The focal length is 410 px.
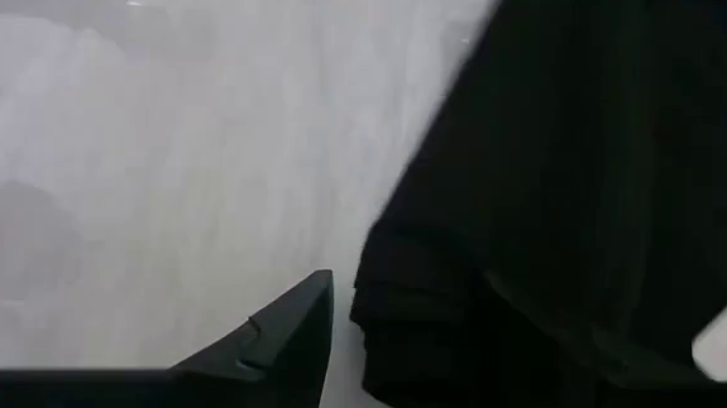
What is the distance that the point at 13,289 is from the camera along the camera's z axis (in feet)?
0.405

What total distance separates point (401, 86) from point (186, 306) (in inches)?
4.01

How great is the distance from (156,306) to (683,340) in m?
0.157

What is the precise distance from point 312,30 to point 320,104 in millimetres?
33

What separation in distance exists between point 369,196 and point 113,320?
85 mm

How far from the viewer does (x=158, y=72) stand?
5.94 inches

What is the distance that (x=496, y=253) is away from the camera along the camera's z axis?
125 millimetres

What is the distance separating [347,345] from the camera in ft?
0.383

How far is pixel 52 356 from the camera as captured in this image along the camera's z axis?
11.6 centimetres

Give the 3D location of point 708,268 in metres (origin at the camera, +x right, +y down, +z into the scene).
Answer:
(0.110, 0.020, 0.126)

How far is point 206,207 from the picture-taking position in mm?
132

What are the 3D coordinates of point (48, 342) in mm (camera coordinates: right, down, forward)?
(-92, 40, 118)

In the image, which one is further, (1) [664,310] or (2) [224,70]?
(2) [224,70]

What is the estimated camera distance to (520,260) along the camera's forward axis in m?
0.124

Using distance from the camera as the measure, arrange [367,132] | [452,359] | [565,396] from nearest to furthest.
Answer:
[565,396] → [452,359] → [367,132]

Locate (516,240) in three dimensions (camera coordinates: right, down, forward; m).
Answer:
(0.048, 0.012, 0.127)

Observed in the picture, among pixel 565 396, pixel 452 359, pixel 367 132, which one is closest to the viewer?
pixel 565 396

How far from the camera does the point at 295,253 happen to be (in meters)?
0.126

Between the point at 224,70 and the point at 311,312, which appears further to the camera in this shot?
the point at 224,70

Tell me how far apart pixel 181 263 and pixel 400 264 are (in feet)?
0.220

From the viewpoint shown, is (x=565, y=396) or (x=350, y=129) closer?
(x=565, y=396)

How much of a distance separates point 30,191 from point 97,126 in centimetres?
3.0

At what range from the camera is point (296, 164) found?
0.137 m
